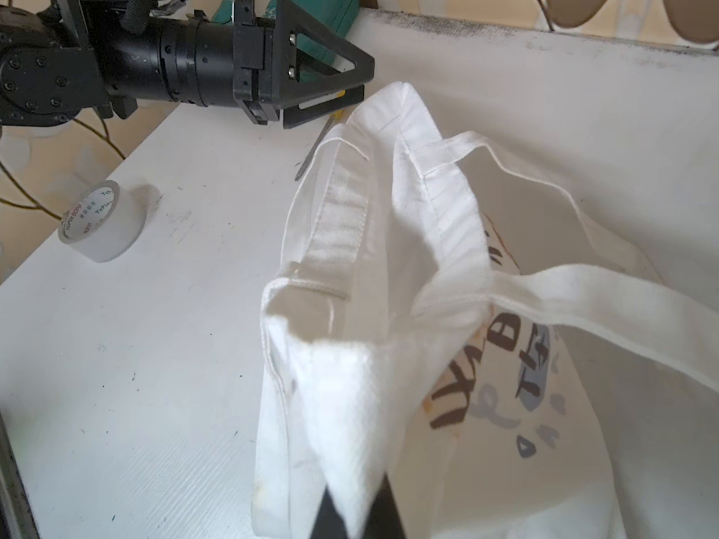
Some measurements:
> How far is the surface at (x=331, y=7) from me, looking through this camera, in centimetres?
52.7 cm
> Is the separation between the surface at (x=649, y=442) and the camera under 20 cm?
nope
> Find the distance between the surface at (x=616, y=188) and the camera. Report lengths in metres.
0.334 m
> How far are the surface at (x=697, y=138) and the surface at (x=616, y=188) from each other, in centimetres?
7.7 cm
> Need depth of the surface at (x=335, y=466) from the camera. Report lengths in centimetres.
7.9 cm
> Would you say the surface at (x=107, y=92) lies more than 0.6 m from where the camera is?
nope
